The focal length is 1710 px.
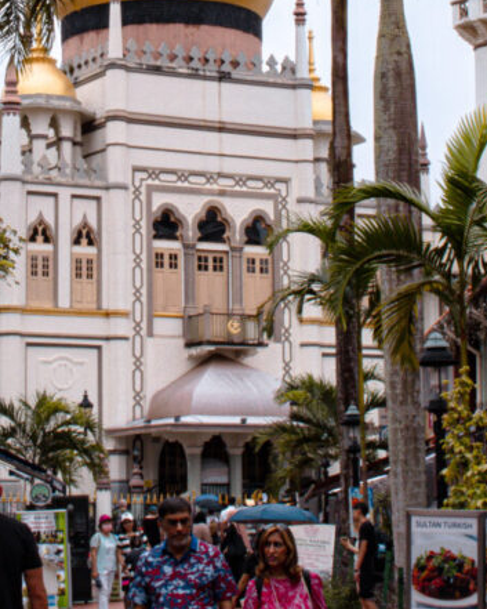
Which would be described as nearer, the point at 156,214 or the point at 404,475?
the point at 404,475

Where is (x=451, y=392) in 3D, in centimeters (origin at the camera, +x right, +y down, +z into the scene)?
(140, 59, 1171)

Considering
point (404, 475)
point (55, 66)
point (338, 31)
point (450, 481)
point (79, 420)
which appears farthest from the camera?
point (55, 66)

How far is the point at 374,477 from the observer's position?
119 feet

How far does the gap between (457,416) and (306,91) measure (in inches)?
1717

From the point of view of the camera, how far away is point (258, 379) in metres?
51.8

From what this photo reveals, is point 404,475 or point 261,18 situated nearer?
point 404,475

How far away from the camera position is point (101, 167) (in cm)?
5213

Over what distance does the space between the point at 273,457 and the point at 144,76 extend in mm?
12842

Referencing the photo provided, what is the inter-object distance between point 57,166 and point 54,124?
150 centimetres

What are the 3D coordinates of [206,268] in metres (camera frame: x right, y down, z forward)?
(-1.14, -1.10, 52.68)

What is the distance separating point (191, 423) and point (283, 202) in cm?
866

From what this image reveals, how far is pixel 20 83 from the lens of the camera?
5168 cm

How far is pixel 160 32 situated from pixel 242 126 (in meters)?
4.09

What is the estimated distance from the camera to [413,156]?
15903 millimetres

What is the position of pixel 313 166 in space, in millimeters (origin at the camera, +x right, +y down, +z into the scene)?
(2259, -4425, 54946)

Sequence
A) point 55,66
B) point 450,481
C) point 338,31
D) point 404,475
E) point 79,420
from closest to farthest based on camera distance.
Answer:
point 450,481, point 404,475, point 338,31, point 79,420, point 55,66

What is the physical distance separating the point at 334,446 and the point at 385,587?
15.8 metres

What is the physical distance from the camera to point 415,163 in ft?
52.2

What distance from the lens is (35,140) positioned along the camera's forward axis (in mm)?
52013

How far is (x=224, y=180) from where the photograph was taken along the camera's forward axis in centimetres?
5304

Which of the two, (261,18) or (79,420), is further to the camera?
(261,18)

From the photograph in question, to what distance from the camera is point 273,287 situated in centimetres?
5282
